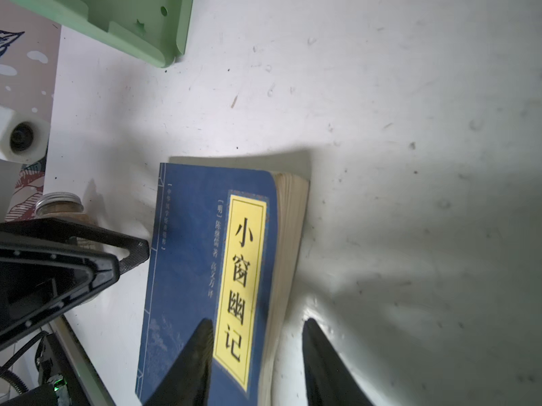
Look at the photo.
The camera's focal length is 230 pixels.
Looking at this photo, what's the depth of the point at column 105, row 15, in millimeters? Around 134 mm.
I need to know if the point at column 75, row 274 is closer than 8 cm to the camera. No
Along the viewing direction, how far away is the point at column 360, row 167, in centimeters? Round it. Its depth is about 11 cm.
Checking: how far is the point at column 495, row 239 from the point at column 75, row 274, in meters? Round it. ~0.21 m
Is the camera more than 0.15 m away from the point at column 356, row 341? No
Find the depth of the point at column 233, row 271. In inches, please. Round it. 5 in, roughly.
